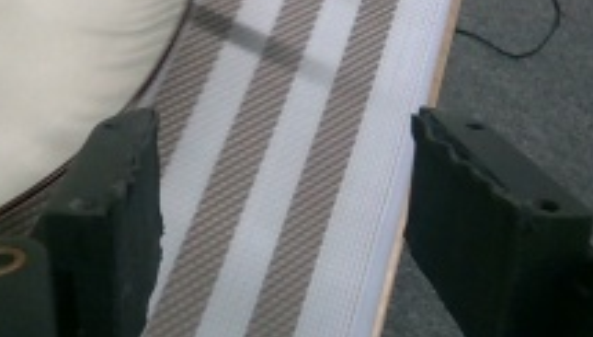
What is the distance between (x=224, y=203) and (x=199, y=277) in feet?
0.066

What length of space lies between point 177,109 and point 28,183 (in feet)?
0.171

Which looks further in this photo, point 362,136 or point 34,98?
point 362,136

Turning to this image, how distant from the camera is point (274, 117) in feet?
0.552

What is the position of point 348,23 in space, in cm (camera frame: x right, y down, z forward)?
(1.6, -4.5, 18.5)

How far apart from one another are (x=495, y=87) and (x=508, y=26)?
0.426 ft

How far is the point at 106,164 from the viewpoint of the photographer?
0.080 meters

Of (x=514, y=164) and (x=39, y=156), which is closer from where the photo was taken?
(x=514, y=164)

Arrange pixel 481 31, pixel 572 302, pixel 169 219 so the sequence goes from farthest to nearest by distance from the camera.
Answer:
pixel 481 31 > pixel 169 219 > pixel 572 302

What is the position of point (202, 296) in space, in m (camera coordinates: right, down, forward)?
(-0.023, 0.031, 0.149)

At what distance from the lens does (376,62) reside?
0.184 metres

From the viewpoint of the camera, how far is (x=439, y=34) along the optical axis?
0.643ft

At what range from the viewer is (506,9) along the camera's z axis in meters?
1.084

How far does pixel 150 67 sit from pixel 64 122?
1.00 inches

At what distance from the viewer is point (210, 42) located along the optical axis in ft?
0.556

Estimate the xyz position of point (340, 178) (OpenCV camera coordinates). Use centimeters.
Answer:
(1.2, 0.2, 16.9)

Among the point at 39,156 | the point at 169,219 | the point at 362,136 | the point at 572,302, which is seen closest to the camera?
the point at 572,302

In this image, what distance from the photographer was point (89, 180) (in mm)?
76

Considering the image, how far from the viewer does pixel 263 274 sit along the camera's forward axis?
6.09 inches

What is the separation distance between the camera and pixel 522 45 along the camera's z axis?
107.1cm

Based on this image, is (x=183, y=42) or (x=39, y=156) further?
(x=183, y=42)

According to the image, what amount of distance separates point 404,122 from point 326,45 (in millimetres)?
32

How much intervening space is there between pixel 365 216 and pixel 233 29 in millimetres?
66
